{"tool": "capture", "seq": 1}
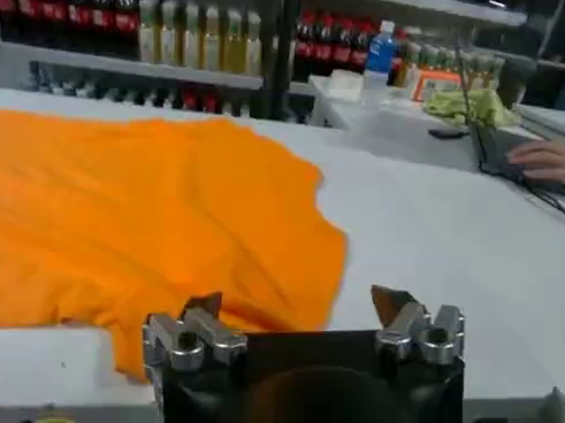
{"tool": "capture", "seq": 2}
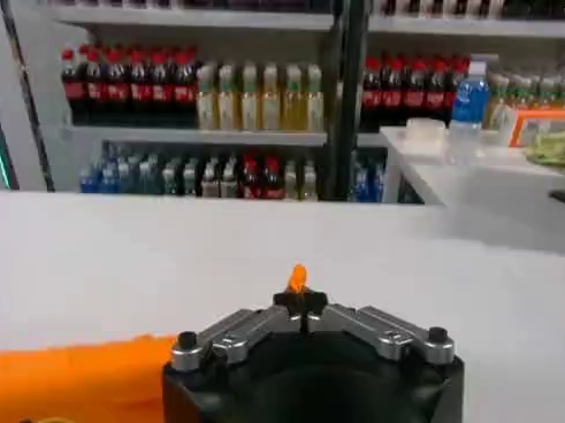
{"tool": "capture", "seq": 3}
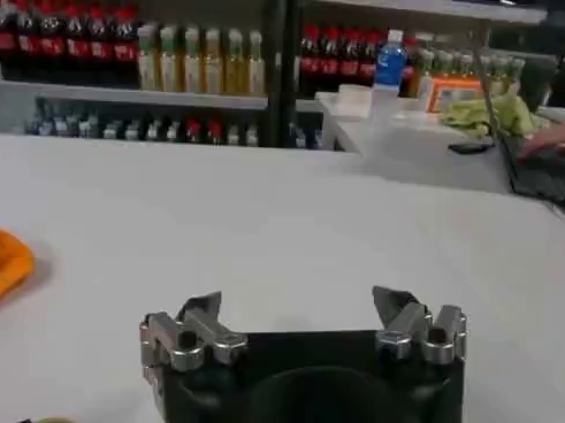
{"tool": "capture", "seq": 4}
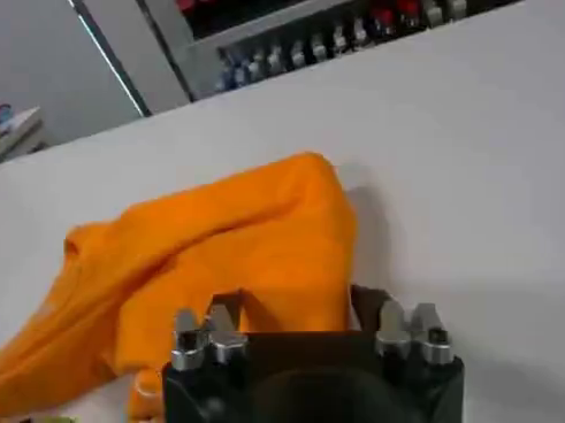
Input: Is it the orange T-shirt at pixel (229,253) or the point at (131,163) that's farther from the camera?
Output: the point at (131,163)
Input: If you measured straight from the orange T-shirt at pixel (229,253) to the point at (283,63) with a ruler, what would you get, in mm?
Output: 1156 mm
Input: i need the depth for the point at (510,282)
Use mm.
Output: 210 mm
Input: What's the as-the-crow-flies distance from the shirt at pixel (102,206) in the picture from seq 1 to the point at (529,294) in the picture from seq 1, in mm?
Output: 445 mm
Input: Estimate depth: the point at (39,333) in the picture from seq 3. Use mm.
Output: 274 mm
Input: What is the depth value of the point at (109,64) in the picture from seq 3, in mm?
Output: 1272 mm
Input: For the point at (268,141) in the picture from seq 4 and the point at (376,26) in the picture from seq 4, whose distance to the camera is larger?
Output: the point at (376,26) in the picture from seq 4
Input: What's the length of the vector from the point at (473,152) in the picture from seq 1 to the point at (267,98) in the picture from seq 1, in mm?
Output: 798 mm
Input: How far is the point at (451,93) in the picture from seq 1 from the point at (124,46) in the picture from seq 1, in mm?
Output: 1096 mm
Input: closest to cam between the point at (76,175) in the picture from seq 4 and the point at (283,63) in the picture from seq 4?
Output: the point at (76,175) in the picture from seq 4
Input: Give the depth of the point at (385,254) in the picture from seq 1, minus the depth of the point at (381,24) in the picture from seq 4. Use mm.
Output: -784 mm
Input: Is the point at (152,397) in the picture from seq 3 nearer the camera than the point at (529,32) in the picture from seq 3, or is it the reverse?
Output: the point at (152,397) in the picture from seq 3
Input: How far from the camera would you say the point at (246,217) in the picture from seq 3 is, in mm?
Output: 450 mm
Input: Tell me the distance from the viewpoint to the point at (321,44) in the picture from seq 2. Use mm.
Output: 1474 mm
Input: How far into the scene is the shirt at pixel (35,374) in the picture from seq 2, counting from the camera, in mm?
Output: 225 mm
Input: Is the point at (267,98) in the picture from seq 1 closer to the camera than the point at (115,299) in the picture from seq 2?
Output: no
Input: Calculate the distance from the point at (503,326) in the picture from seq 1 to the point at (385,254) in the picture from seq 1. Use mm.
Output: 125 mm
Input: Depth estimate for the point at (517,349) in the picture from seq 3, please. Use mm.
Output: 292 mm
